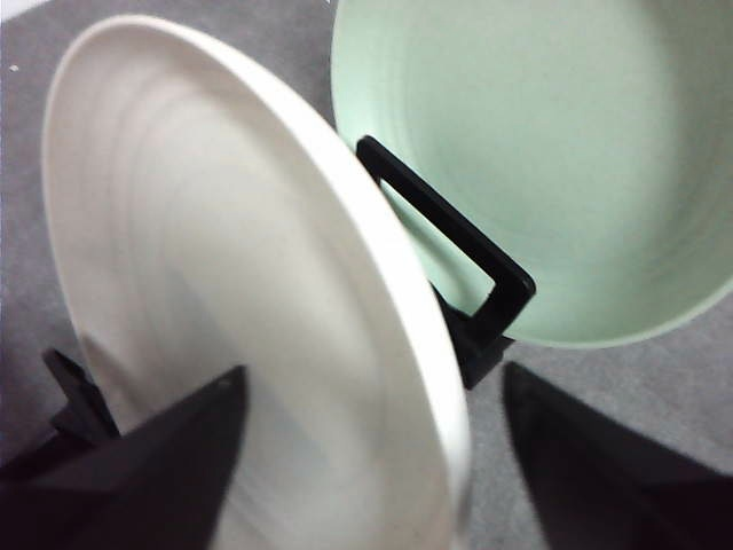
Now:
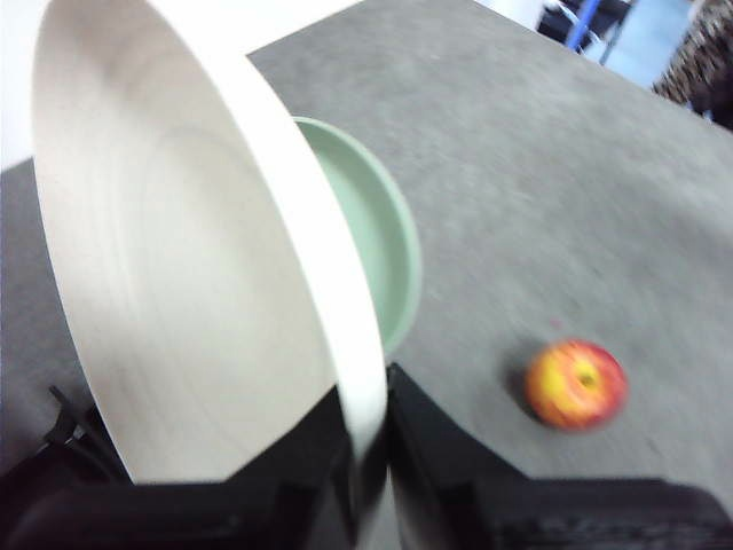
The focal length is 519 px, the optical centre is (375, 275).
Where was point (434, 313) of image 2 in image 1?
hidden
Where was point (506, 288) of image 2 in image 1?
out of view
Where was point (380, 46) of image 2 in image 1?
out of view
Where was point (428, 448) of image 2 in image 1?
on the gripper
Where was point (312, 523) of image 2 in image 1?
on the gripper
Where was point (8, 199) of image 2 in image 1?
[36, 52]
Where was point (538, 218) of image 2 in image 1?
out of view
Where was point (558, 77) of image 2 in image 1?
out of view
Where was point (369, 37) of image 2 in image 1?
out of view
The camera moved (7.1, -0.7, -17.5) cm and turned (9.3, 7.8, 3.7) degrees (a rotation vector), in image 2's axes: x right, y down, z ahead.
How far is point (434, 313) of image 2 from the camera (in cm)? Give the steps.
In image 1: hidden, so can't triangulate
Estimated depth: about 50.8 cm
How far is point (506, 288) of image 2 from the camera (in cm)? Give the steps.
In image 1: out of view, so can't triangulate
Estimated depth: about 53.4 cm
